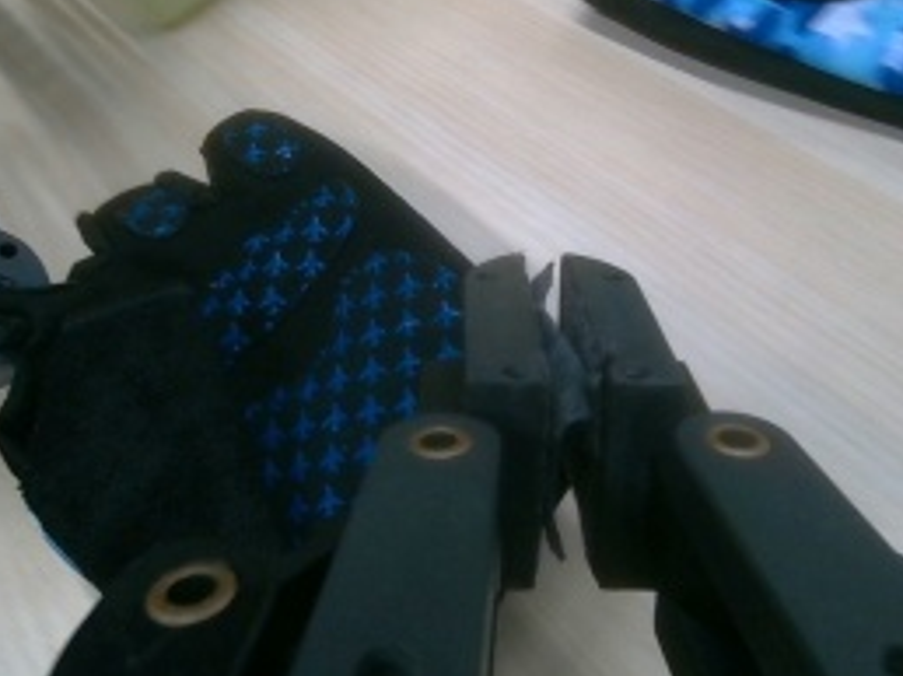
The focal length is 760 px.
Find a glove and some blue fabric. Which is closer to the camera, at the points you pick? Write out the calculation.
Glove: at (229, 345), depth: about 12.5 cm
Blue fabric: at (901, 40), depth: about 16.0 cm
Depths: 12.5 < 16.0
Answer: glove
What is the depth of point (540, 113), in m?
0.185
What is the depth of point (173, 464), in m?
0.108
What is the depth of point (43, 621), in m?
0.142
